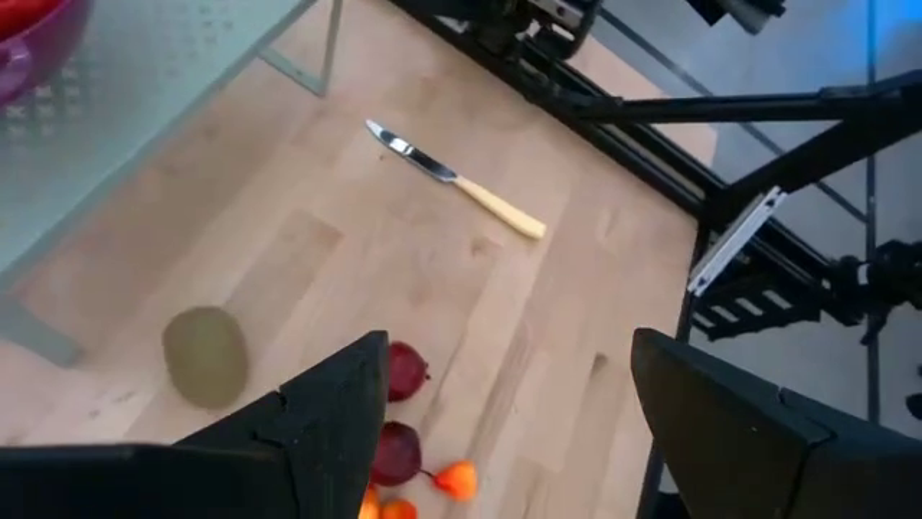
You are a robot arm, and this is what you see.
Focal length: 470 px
Looking from the bottom of the picture upward, is the kiwi near (x=203, y=336) seen earlier than the fruit near (x=398, y=456)?
A: yes
B: no
B
Slicing the image top to bottom at a point between the kiwi near (x=203, y=336) and the fruit near (x=398, y=456), would the fruit near (x=398, y=456) be in the right or left half?
A: left
B: right
B
Which way in the image should the fruit near (x=398, y=456) be dragged so it ends up nearer the kiwi near (x=203, y=336), right or left?
A: left
B: right
A
